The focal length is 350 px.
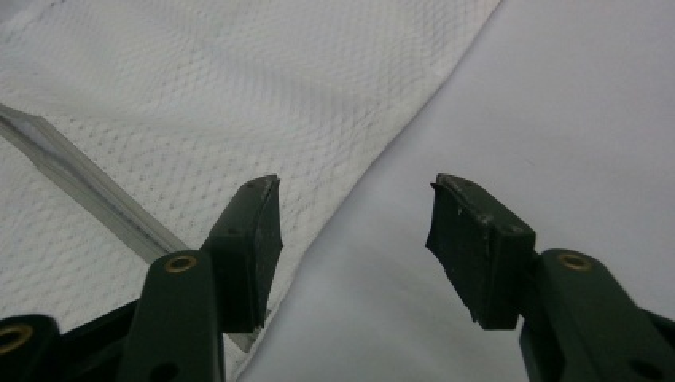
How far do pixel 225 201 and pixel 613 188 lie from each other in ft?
0.550

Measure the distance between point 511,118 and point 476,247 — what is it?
11.1cm

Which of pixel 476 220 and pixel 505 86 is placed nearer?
pixel 476 220

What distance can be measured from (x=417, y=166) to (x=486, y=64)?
0.248ft

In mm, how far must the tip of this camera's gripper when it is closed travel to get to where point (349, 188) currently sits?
43

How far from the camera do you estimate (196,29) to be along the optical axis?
0.223 m

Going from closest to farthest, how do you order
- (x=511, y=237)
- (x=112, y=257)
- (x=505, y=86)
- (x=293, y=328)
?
(x=511, y=237)
(x=293, y=328)
(x=112, y=257)
(x=505, y=86)

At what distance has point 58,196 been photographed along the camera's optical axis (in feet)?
0.567

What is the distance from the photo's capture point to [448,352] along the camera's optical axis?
0.120 metres

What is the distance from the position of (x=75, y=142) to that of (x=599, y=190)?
25.3cm

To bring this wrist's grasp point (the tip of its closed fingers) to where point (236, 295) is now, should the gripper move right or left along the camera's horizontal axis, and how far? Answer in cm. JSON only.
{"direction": "left", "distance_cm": 3.1}

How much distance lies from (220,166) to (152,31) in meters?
0.132

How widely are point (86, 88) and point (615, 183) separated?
28.4 cm

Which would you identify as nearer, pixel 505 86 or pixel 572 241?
pixel 572 241

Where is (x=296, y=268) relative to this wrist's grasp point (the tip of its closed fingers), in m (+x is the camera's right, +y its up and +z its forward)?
(-0.025, -0.023, 0.027)

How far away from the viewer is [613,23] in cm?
18.7

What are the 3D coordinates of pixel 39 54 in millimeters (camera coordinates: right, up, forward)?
(-200, 93, 232)

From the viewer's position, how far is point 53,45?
235 mm

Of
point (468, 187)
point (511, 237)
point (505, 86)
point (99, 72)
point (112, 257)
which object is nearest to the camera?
point (511, 237)

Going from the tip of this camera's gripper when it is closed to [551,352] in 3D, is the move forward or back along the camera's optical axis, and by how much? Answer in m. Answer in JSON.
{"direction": "back", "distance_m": 0.050}

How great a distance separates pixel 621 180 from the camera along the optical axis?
0.144m

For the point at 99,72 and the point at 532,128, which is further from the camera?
the point at 99,72

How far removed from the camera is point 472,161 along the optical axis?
6.15 inches

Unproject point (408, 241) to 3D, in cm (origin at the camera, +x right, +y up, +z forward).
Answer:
(2.9, -2.0, 14.0)

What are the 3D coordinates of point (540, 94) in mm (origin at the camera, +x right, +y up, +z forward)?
(101, 48, 170)

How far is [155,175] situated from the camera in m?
0.167

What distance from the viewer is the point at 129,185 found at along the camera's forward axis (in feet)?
0.548
